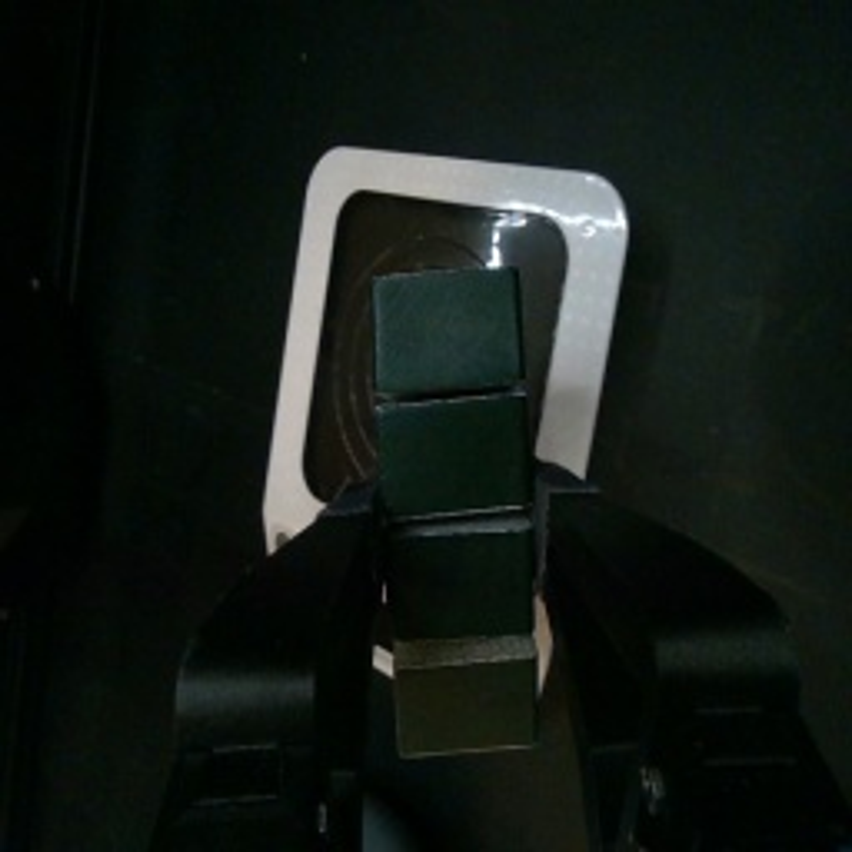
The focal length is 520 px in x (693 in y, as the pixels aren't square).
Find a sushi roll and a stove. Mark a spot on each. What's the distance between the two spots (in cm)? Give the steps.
Sushi roll: pixel (450, 351), depth ≈ 12.6 cm
Stove: pixel (584, 221), depth ≈ 20.4 cm
Gap in the image plane ≈ 7.2 cm
Depth gap = 20.4 - 12.6 = 7.8 cm
Distance = √(gap in the image plane² + depth gap²) = √(7.2² + 7.8²) = 10.6 cm
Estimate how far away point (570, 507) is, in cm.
10.9
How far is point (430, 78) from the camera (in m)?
0.262
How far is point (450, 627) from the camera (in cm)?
12.7
